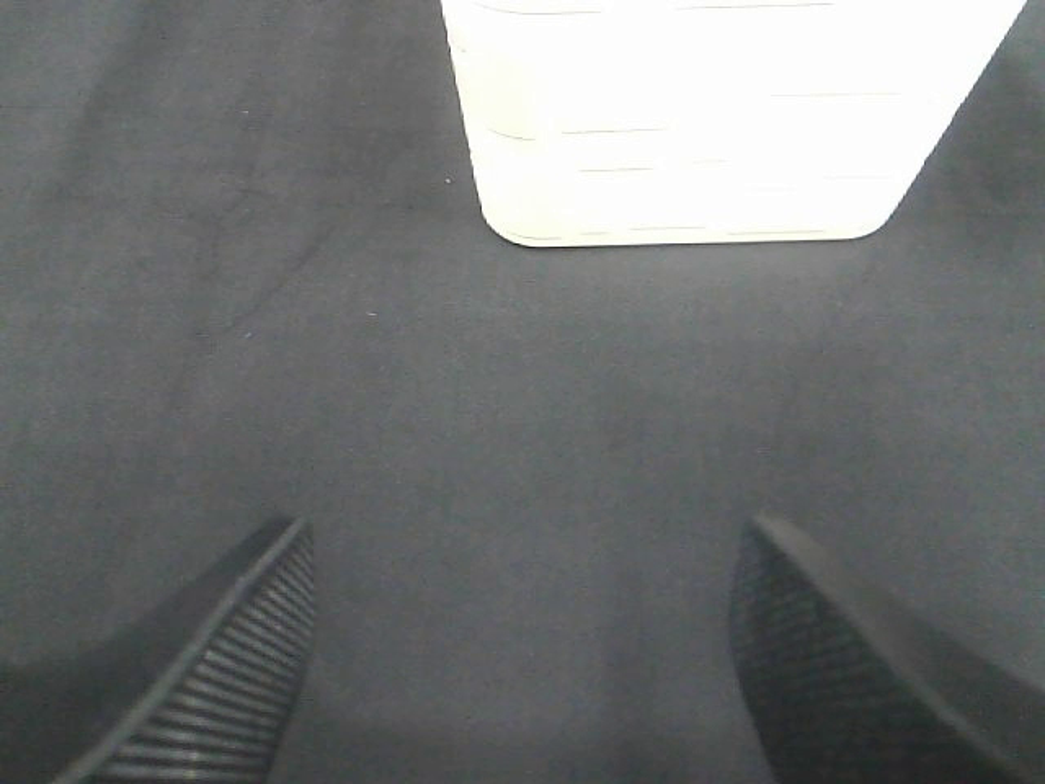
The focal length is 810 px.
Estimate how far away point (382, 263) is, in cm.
42.4
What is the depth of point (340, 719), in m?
0.30
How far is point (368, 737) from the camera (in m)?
0.30
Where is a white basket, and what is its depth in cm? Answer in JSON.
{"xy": [720, 115], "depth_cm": 34.4}
